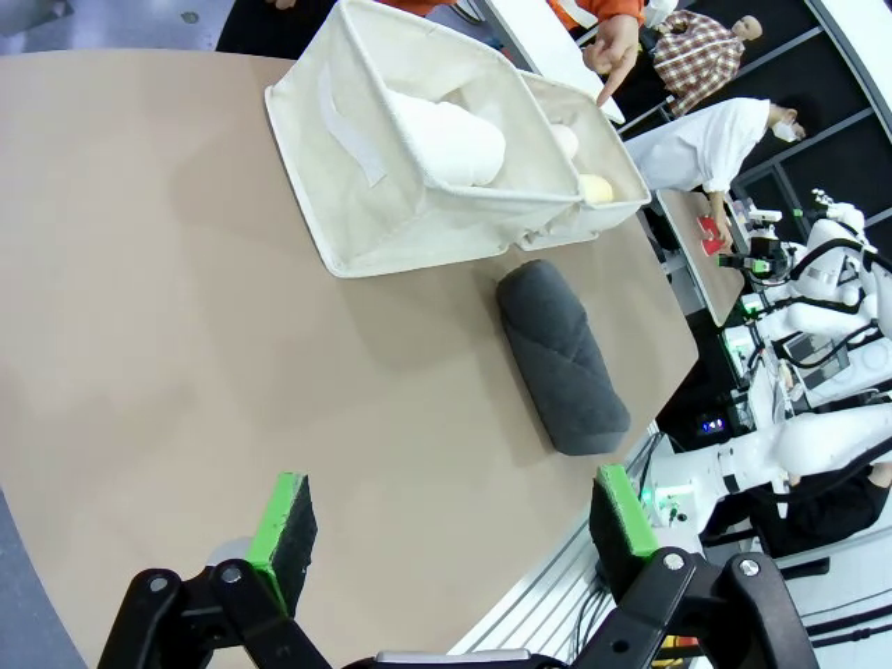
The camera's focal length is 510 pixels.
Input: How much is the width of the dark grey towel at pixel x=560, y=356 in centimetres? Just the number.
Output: 9.0
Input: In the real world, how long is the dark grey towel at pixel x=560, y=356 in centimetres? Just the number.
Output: 21.5
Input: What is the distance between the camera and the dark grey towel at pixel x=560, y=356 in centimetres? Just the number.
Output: 51.3
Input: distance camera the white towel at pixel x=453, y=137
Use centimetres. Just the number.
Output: 49.8
